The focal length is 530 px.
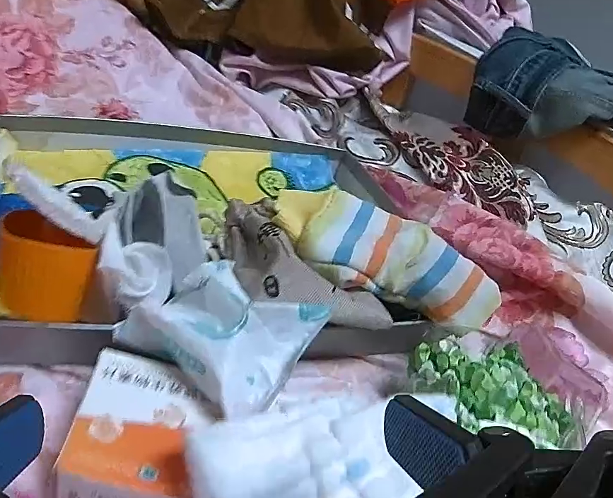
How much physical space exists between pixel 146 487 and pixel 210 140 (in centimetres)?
36.9

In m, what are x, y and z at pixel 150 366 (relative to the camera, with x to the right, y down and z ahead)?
(-0.073, 0.056, 0.238)

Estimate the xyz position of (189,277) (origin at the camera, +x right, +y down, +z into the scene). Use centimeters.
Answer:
(-6.0, 1.5, 27.0)

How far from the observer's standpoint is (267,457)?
7.20 inches

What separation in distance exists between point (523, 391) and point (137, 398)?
0.23m

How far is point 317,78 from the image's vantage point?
0.64 metres

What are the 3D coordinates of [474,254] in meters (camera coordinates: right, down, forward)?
(0.153, 0.004, 0.463)

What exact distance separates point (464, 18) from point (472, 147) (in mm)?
263

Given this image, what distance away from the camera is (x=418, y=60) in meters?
0.69

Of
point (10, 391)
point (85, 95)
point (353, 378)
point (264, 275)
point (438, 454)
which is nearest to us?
point (438, 454)

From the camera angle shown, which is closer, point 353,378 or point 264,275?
point 264,275

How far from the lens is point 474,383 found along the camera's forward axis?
11.87 inches

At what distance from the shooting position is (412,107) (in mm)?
721

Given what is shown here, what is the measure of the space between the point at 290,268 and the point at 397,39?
1.616 ft

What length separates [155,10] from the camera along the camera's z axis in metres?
0.63

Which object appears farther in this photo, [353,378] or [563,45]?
[563,45]

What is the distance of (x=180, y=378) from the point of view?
0.24 m

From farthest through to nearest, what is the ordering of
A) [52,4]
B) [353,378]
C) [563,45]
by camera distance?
[563,45]
[52,4]
[353,378]

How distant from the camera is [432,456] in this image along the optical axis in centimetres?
11.2

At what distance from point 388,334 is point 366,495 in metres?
0.15

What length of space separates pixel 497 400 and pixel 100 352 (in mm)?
230

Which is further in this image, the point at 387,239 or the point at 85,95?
the point at 85,95

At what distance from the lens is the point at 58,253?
239mm
